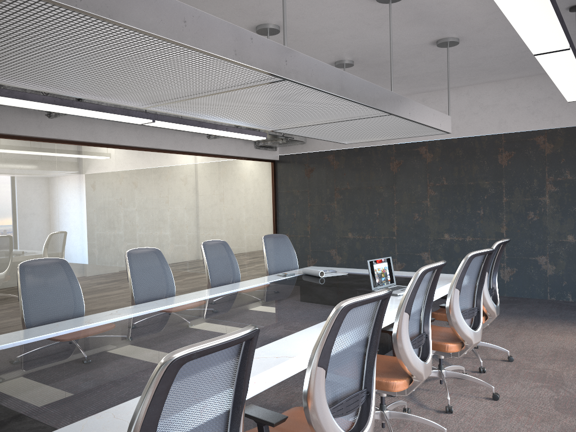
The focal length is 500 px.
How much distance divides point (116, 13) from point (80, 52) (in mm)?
559

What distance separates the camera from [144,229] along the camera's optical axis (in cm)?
753

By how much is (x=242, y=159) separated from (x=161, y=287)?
5.10 metres

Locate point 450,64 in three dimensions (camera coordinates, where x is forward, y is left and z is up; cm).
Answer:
(673, -219, 204)

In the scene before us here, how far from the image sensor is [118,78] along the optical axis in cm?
299

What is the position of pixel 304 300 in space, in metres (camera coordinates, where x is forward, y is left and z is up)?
(4.07, -0.14, -0.69)

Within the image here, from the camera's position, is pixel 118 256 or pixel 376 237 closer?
pixel 118 256

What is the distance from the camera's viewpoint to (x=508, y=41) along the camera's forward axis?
228 inches

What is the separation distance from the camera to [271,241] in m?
6.12

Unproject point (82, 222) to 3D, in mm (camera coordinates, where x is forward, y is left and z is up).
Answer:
(6701, 2754, -87)

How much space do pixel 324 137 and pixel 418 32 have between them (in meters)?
1.53

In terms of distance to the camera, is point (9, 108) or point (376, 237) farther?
point (376, 237)

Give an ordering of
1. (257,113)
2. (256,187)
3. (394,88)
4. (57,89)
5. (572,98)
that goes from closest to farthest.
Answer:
1. (57,89)
2. (257,113)
3. (572,98)
4. (394,88)
5. (256,187)

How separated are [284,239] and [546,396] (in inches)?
131

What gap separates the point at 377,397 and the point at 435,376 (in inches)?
19.7

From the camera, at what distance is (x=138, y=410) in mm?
1327

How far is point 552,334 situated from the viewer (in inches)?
219

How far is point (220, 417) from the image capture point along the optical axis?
66.4 inches

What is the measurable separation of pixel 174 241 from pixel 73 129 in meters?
2.38

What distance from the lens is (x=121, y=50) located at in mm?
2463

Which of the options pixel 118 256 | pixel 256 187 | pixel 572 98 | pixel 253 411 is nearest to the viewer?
pixel 253 411

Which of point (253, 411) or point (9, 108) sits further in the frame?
point (9, 108)

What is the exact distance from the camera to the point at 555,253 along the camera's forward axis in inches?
290
